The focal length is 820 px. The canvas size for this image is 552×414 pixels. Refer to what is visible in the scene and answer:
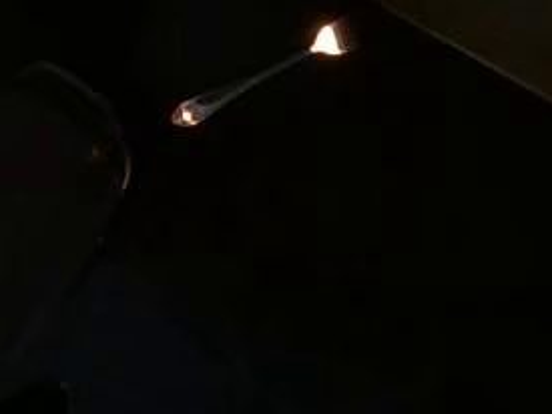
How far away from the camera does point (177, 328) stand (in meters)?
0.596

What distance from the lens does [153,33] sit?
576 millimetres

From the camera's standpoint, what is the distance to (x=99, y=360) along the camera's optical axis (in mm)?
591

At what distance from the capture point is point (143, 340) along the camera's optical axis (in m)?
0.594

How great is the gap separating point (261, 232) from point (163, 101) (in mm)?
117

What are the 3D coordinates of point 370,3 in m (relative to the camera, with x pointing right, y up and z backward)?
(0.064, 0.141, -0.590)

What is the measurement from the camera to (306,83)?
59.1 cm

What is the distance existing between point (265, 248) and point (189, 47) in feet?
0.502

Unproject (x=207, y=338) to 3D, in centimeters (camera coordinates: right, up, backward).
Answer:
(-5.1, -9.8, -59.9)

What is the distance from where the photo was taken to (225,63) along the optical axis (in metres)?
0.583

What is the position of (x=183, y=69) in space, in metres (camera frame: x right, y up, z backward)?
(-0.066, 0.097, -0.580)

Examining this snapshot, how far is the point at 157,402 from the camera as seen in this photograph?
59.8 centimetres

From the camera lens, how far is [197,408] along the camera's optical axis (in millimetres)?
602

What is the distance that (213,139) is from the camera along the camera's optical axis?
588mm
